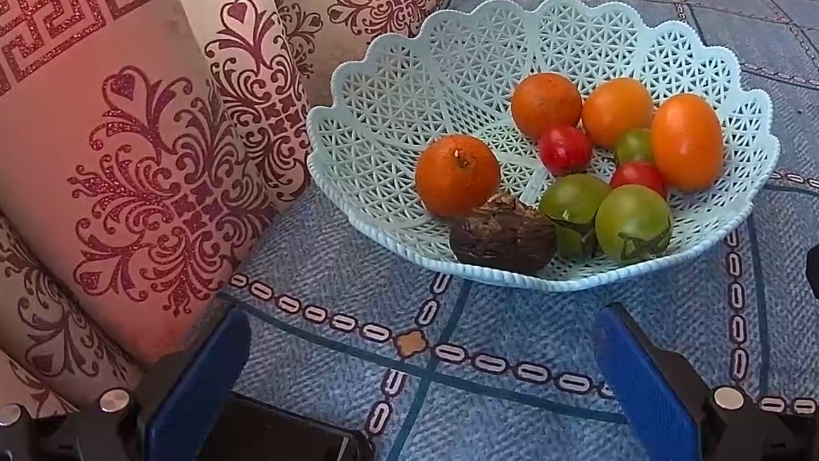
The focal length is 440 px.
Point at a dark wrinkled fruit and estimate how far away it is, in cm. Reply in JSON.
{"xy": [502, 238], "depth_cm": 14.0}
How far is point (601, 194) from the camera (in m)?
0.160
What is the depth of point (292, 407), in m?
0.149
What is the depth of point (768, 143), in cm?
12.9
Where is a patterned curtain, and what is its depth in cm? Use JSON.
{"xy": [154, 119], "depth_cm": 16.1}
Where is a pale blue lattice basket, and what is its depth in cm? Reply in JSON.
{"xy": [480, 56], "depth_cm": 26.8}
